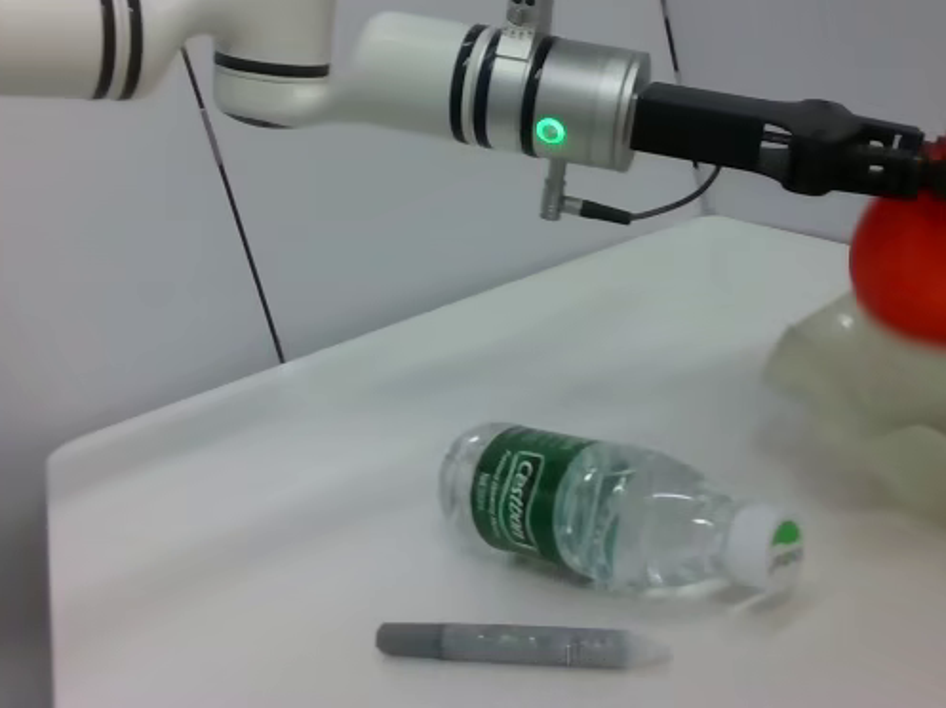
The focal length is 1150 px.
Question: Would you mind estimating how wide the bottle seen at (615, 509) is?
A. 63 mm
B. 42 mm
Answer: A. 63 mm

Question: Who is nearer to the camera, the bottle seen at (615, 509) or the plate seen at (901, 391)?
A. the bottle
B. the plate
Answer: A. the bottle

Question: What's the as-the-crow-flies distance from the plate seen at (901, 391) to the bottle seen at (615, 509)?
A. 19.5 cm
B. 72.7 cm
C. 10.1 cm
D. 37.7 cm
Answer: A. 19.5 cm

